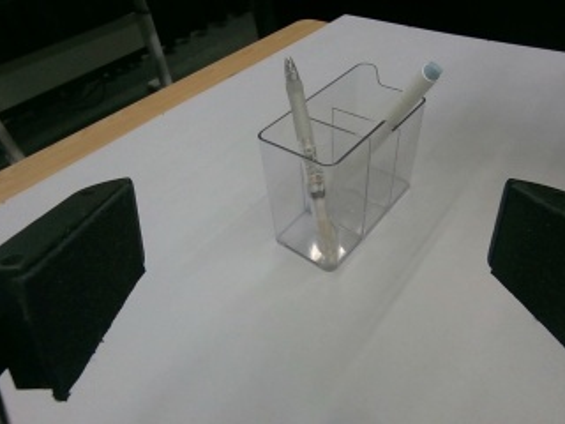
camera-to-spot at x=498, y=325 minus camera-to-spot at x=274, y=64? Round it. That's about -13 in.
